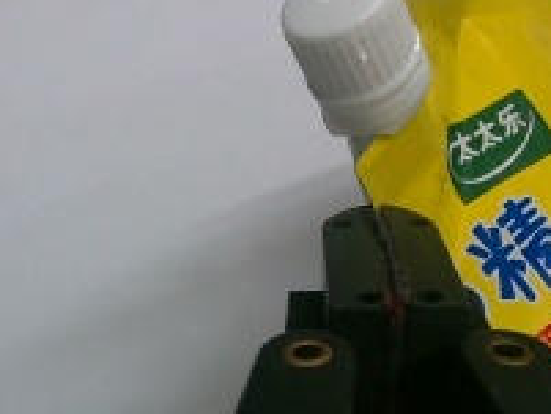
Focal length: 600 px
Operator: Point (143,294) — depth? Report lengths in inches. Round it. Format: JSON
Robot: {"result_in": 9}
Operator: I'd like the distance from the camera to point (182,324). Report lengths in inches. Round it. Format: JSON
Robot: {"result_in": 9}
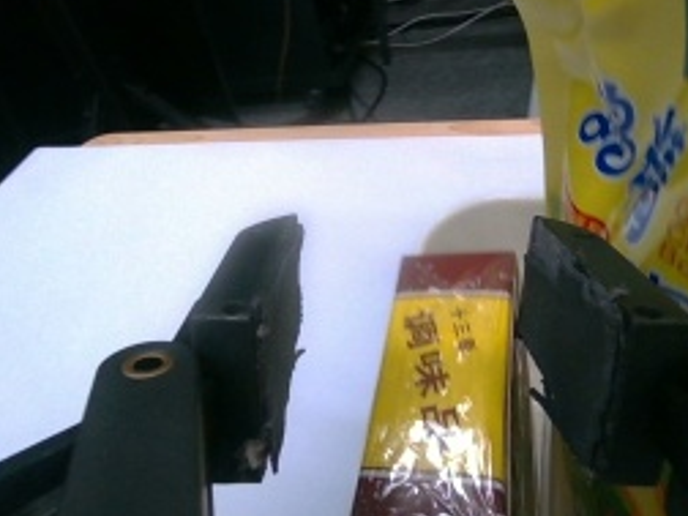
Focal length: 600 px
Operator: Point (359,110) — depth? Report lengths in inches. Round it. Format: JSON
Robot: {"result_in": 64}
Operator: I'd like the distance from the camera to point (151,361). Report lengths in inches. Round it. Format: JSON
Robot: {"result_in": 3}
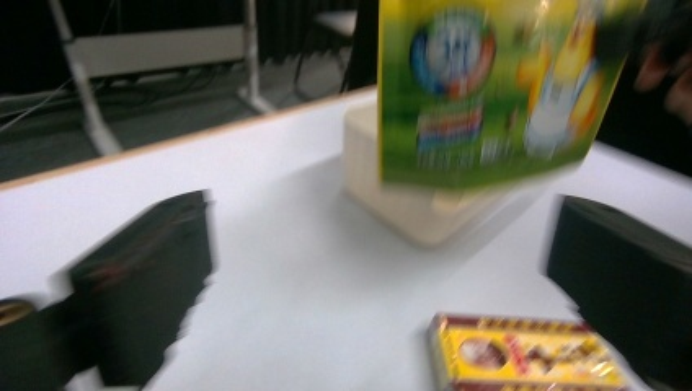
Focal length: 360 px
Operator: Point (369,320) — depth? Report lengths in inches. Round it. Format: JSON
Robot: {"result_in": 11}
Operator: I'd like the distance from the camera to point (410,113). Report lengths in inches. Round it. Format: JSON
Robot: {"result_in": 8}
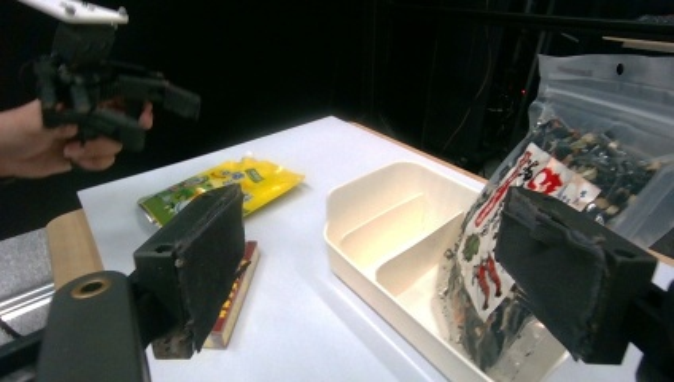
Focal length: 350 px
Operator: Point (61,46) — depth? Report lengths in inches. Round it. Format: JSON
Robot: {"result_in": 12}
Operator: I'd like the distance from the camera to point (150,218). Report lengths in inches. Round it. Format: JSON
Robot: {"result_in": 18}
